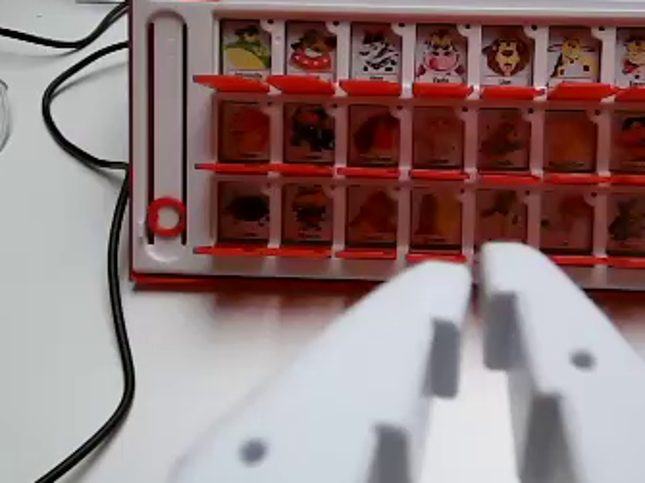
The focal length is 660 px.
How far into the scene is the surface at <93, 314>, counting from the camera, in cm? Estimated at 34.1 centimeters.
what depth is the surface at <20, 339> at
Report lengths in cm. Around 33.6 centimeters.
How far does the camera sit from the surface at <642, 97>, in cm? That's 28.4 centimeters.
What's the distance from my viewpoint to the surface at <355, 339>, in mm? It's roughly 85 millimeters from the lens.
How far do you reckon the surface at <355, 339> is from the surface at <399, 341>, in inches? approx 0.2 inches
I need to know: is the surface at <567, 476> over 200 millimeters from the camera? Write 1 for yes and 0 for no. 0
